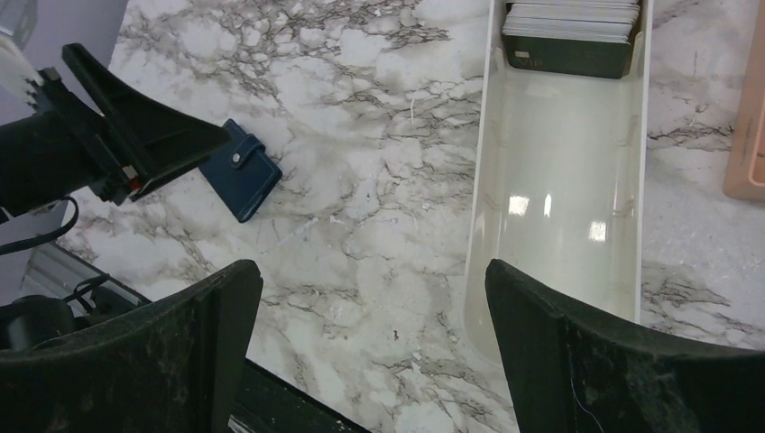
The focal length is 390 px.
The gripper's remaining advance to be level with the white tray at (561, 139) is 17.4cm.
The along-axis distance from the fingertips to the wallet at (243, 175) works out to 24.2cm.
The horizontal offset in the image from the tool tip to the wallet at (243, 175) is 15.5cm to the left.
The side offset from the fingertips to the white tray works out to 15.0cm to the right.
